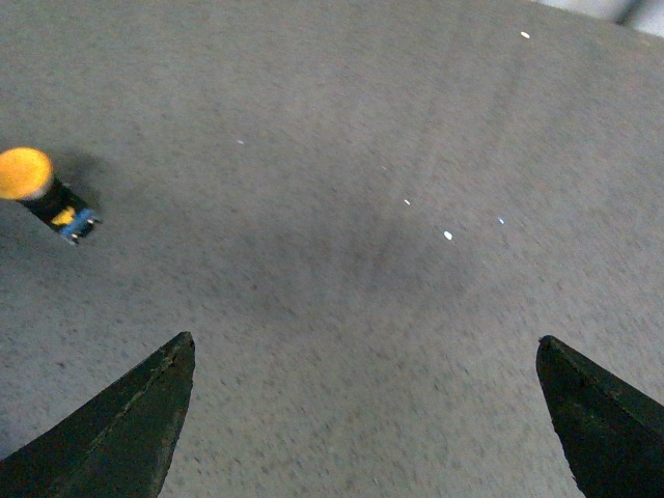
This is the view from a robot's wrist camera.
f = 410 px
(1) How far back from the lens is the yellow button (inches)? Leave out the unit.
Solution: 10.1
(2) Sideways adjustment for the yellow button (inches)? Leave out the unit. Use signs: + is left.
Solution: +7.9
